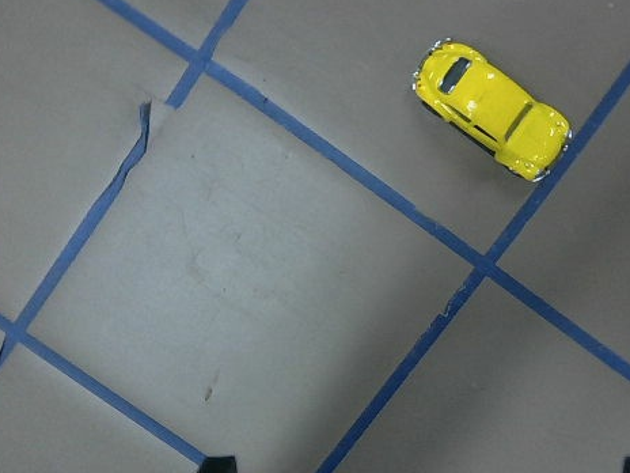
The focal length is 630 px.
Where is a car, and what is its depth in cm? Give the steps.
Position in the image: (458, 84)
Opposite edges: (424, 59), (558, 158)
Apparent span = sqrt((558 - 424)**2 + (158 - 59)**2) = 167 px
Actual span ~ 11.1 cm
Depth = focal length * actual span / apparent span = 630 * 11.1 / 167 = 41.9 cm
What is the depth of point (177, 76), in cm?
43.3
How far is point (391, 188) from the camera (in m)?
0.44
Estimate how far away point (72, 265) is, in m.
0.45
